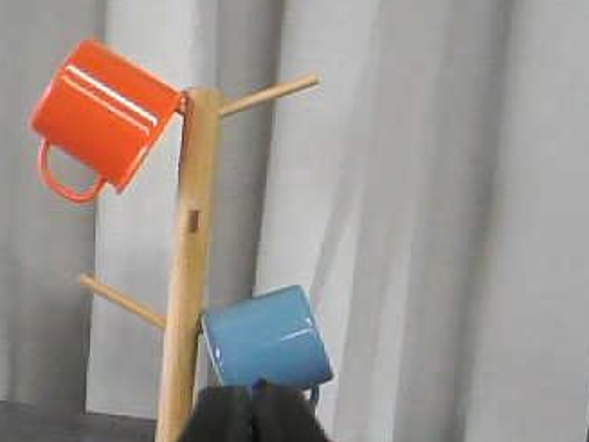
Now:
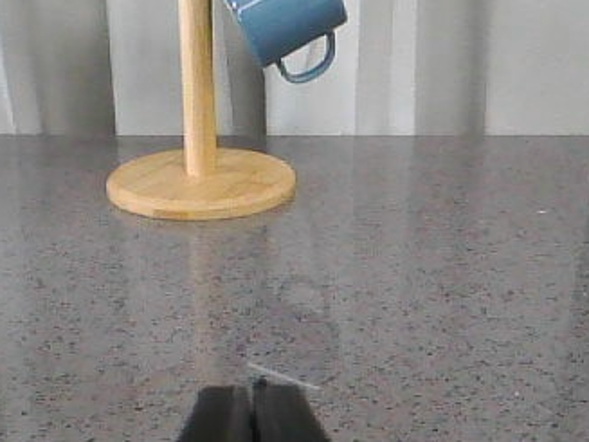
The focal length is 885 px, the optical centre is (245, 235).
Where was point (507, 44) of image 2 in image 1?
[491, 375]
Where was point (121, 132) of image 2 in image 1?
[90, 407]
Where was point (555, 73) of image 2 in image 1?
[539, 409]
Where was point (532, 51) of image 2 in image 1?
[516, 385]
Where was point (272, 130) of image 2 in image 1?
hidden
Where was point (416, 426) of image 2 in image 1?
out of view
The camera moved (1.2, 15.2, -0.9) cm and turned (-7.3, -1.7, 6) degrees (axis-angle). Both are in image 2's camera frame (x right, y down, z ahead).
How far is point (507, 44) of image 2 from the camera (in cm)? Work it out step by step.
Same point in image 1: (491, 375)
Lens distortion: small
Without the rotation = (491, 375) rotated by (7.3, 1.7, -6) degrees = (524, 234)
Disparity in y = 234 - 44 = 190 px
Pixels from centre = 234 - 235 = -1 px
Depth = (focal length * move down - pixels from centre * move ahead) / disparity = (885 * 15.2 - (-1) * (-0.9)) / 190 = (13452 - 0.9) / 190 = 13451.1 / 190 = 70.8 cm
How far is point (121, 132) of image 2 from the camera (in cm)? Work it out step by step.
Same point in image 1: (90, 407)
Lens distortion: small
Without the rotation = (90, 407) rotated by (7.3, 1.7, -6) degrees = (132, 305)
Disparity in y = 305 - 132 = 173 px
Pixels from centre = 305 - 235 = 70 px
Depth = (focal length * move down - pixels from centre * move ahead) / disparity = (885 * 15.2 - 70 * (-0.9)) / 173 = (13452 - (-63)) / 173 = 13515 / 173 = 78.1 cm
